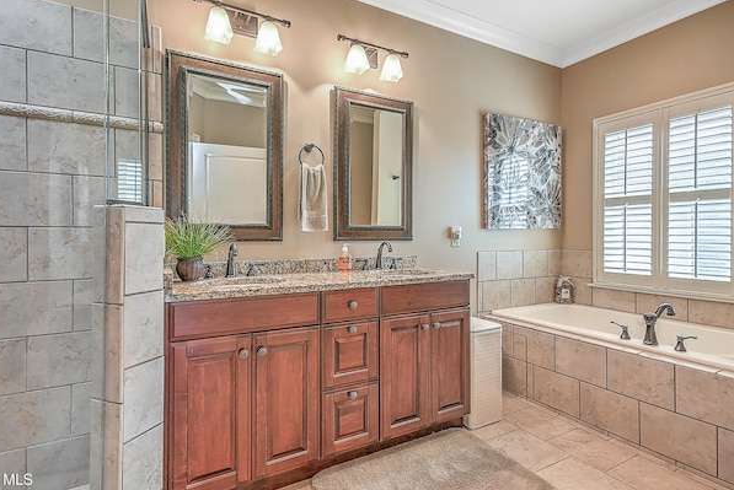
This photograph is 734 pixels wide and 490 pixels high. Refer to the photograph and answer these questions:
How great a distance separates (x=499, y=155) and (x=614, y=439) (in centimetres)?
212

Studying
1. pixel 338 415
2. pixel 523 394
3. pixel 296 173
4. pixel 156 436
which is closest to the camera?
pixel 156 436

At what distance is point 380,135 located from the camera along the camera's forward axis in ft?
8.70

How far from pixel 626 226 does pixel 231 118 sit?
3.05 metres

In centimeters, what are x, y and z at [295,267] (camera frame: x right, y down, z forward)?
(-43, 13, 235)

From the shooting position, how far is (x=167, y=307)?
1.50m

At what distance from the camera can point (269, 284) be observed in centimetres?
184

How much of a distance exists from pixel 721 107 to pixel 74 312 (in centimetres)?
396

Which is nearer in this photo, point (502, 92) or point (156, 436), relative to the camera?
point (156, 436)

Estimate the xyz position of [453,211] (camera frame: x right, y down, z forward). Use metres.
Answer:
(0.67, -0.26, 3.02)

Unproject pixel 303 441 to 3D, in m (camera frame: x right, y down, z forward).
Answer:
(-0.30, 0.92, 1.81)

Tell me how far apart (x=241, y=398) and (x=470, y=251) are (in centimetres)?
208

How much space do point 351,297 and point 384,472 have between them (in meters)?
0.87

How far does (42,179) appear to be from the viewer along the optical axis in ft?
5.38

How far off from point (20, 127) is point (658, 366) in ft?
10.8

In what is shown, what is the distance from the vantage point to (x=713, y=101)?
2631mm

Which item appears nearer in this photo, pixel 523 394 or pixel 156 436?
pixel 156 436

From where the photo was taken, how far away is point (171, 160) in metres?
2.00

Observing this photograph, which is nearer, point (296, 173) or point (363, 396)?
point (363, 396)

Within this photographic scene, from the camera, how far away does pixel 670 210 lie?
2.84 meters

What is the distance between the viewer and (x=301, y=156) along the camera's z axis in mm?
2374

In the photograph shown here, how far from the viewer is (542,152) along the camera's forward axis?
3453 mm

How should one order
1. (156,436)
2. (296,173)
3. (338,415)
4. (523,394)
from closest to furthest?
(156,436), (338,415), (296,173), (523,394)
